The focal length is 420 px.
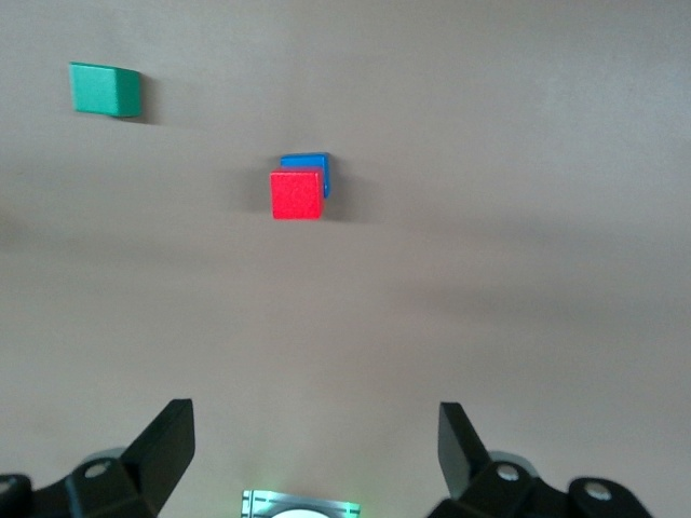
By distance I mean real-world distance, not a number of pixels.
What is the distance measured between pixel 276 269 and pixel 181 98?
23.6 cm

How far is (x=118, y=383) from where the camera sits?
0.626 meters

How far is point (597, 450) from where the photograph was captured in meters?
0.635

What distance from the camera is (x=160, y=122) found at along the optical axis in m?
0.500

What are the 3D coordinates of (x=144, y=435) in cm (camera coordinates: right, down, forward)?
(-6.1, 5.2, 12.4)

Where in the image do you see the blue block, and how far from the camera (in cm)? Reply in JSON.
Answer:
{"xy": [310, 162], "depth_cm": 46.5}

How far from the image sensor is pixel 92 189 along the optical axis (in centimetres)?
53.0

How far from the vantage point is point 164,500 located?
0.409ft

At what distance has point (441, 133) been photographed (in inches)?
19.41

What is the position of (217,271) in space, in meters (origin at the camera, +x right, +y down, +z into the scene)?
(-0.176, 0.014, 0.561)

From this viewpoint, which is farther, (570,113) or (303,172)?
(570,113)

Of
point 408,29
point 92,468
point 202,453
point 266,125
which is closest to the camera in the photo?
point 92,468

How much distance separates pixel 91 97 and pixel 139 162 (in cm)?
9.1

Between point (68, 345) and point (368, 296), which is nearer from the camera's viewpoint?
point (368, 296)

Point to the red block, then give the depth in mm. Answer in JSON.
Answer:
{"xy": [297, 194], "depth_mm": 426}

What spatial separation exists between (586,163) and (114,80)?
21.38 inches

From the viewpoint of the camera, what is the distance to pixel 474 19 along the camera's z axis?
0.454 meters

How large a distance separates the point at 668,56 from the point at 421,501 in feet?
2.298

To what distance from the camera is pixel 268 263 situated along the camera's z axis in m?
0.555
